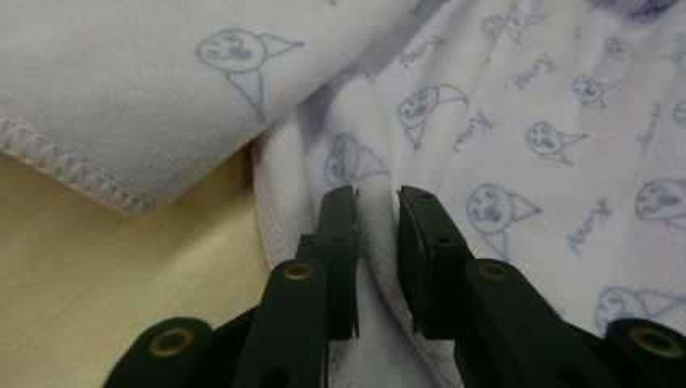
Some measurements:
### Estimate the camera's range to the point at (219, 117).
That's 9.4cm.

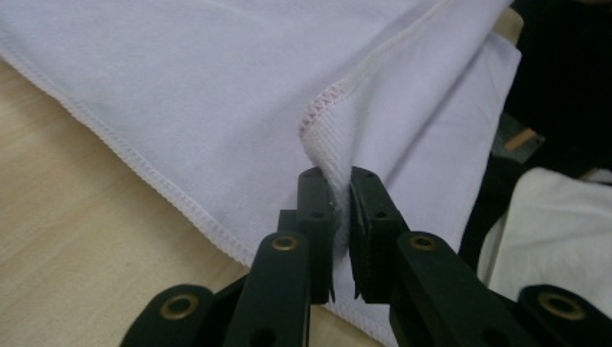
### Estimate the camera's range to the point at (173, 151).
That's 14.0cm.

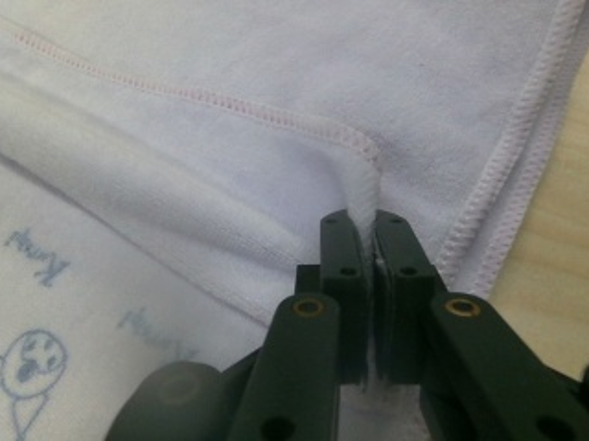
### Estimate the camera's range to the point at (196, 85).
That's 16.4cm.

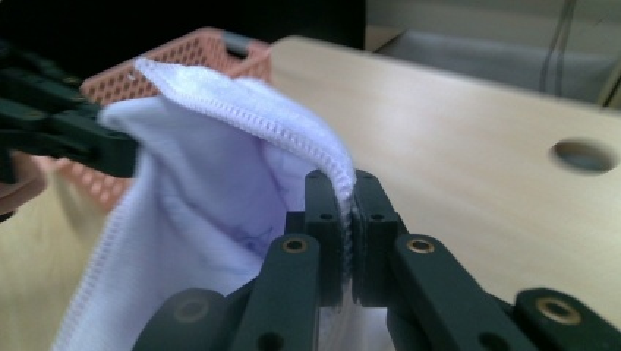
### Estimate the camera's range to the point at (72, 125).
That's 14.8cm.

